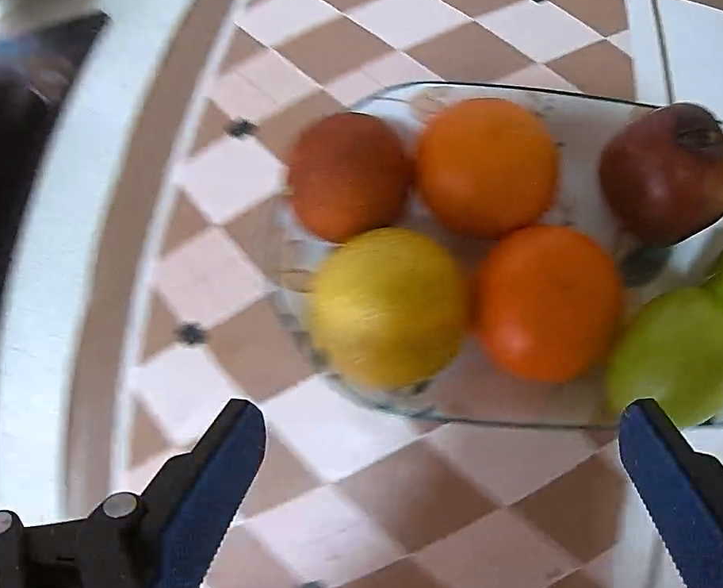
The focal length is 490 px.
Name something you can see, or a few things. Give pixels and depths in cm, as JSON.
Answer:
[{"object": "reddish-orange fruit", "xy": [347, 177], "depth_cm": 18.2}, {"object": "dark red apple", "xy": [667, 174], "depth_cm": 16.0}, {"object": "checkered mat", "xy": [405, 522], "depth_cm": 21.1}]

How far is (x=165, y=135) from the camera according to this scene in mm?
279

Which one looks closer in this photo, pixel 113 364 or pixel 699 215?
pixel 699 215

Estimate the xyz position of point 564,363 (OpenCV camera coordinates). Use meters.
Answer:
(0.075, 0.027, 0.169)

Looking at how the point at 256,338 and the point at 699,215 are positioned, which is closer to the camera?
the point at 699,215

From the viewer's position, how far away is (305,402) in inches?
9.09

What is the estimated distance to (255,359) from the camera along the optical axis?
0.239 metres

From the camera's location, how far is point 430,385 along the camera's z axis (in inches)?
8.03

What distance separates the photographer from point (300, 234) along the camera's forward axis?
0.733 feet

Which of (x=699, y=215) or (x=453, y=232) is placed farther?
(x=453, y=232)

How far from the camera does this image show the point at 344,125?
18.7 centimetres

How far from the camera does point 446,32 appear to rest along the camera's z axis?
260 millimetres

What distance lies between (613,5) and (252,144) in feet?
0.814

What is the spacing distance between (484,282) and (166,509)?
0.451ft

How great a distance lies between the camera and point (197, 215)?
262mm

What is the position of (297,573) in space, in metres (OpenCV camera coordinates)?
(-0.037, 0.140, 0.215)

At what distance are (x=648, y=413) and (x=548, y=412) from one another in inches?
3.88

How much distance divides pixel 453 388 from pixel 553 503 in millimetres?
77
